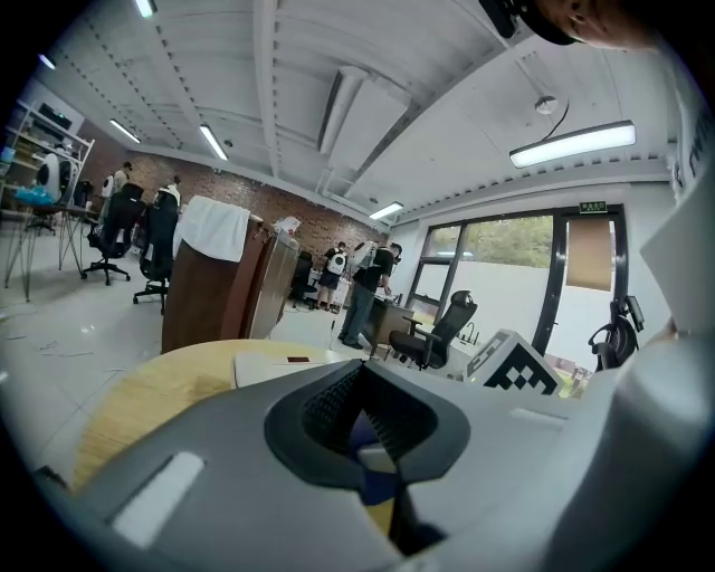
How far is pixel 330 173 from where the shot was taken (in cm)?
278.8

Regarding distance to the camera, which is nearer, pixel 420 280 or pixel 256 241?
pixel 256 241

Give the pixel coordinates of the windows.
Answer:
(502, 261)

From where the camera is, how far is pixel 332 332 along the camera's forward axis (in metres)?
2.361

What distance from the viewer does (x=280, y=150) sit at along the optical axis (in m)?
2.630

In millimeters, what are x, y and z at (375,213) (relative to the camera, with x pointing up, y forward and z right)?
(1479, 3544, 377)

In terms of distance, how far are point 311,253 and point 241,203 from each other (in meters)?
2.074

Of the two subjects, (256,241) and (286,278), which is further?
(286,278)

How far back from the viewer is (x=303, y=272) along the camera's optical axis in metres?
3.440

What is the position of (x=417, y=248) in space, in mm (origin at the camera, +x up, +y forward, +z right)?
(734, 3650, 1322)

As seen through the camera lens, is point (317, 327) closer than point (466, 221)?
Yes

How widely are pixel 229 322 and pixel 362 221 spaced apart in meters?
4.140

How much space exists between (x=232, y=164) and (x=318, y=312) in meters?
4.159

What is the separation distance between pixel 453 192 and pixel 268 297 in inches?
124.66

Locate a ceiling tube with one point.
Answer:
[573, 142]

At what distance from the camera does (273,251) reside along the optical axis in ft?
3.132

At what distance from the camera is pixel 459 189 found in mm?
2369

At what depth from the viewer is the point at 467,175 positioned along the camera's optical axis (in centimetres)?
200.0

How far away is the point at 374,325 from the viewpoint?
2219mm
